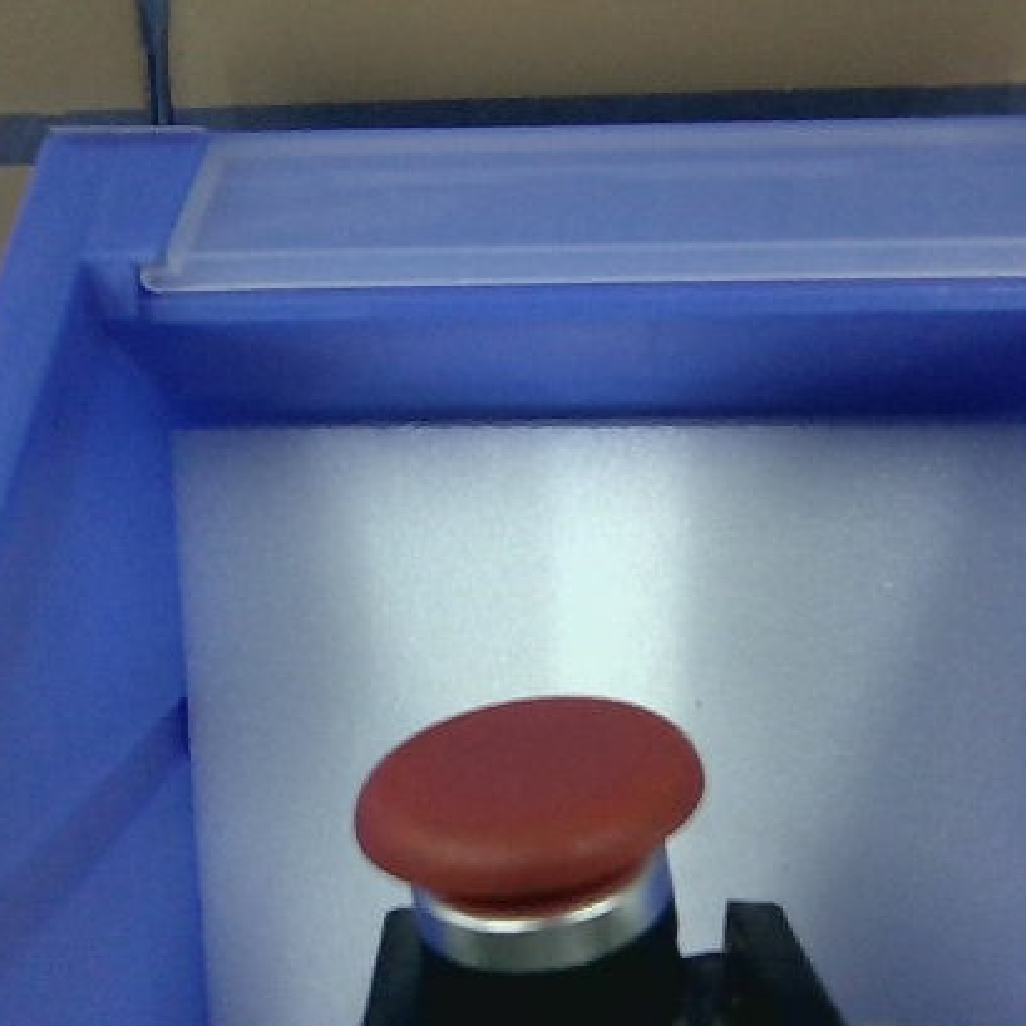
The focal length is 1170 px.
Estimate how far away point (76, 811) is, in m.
0.174
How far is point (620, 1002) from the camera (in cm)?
12.8
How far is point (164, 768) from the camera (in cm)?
21.4
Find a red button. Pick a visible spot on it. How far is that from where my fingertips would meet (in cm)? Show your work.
Where the fingertips would meet: pixel (582, 977), depth ≈ 16.0 cm
Red button: pixel (528, 806), depth ≈ 12.9 cm
Forward = object depth - fingertip depth = 12.9 - 16.0 = -3.1 cm
Right of the fingertips ≈ -0.8 cm
Down from the fingertips ≈ -3.0 cm
Distance = √(forward² + right² + down²) = √((-3.1)² + (-0.8)² + (-3.0)²) = 4.4 cm
